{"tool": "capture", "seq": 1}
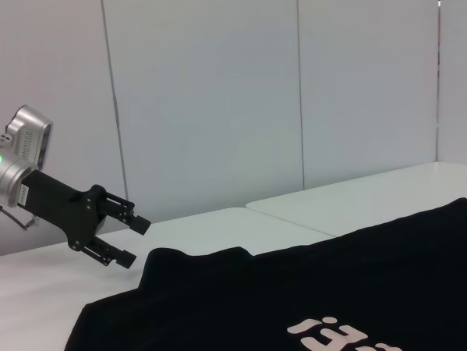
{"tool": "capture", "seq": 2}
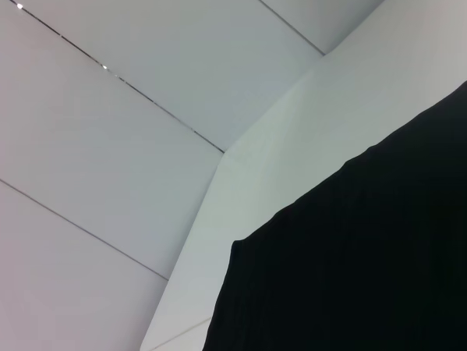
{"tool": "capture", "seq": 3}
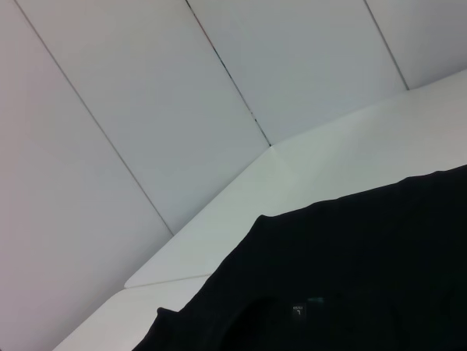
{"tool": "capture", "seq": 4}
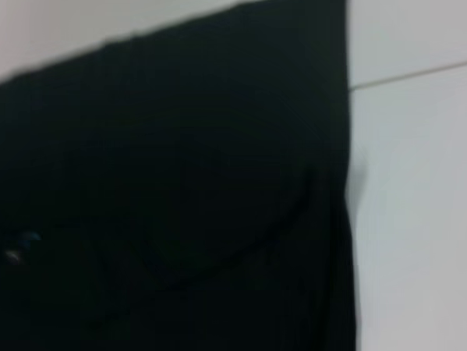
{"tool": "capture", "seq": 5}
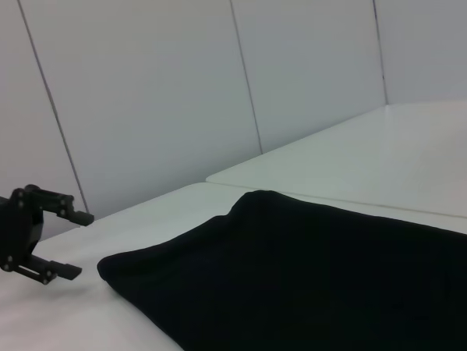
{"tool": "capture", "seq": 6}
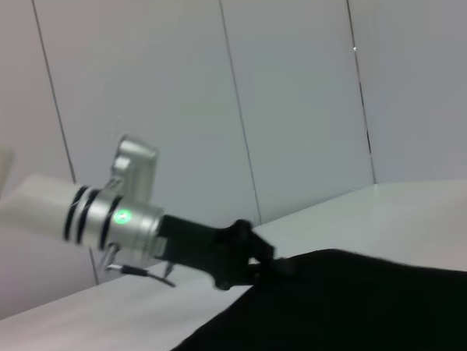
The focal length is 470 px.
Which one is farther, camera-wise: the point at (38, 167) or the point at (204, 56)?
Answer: The point at (204, 56)
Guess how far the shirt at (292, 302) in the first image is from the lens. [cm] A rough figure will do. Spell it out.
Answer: Forty-nine centimetres
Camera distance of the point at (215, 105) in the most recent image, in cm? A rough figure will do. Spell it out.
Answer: One hundred six centimetres
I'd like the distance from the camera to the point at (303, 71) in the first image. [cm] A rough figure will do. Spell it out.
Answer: One hundred two centimetres
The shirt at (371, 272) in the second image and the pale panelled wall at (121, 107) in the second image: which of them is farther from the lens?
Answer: The pale panelled wall
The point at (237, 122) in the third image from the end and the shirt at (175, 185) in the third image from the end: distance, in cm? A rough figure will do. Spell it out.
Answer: Seven centimetres
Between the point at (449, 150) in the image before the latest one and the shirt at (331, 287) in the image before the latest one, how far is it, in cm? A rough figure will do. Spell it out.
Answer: Forty-three centimetres
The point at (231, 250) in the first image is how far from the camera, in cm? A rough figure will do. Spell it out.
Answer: Sixty-five centimetres
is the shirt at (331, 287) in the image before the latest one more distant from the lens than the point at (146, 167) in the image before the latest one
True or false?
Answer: False
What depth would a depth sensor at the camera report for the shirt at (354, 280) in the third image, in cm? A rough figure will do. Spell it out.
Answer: Forty-six centimetres
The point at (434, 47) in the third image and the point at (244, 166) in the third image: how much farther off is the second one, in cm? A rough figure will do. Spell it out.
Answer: Thirty centimetres
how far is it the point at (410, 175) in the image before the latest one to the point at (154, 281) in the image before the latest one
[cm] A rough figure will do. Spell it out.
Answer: Thirty-eight centimetres
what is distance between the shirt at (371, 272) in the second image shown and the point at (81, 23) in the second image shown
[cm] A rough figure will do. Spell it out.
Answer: Ninety-six centimetres
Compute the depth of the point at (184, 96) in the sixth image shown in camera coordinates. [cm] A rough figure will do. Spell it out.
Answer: One hundred one centimetres
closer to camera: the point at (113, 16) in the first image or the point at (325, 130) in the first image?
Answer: The point at (113, 16) in the first image
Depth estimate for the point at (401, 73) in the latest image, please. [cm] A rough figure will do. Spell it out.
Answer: One hundred twenty centimetres
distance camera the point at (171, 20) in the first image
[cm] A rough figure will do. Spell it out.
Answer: Eighty-eight centimetres
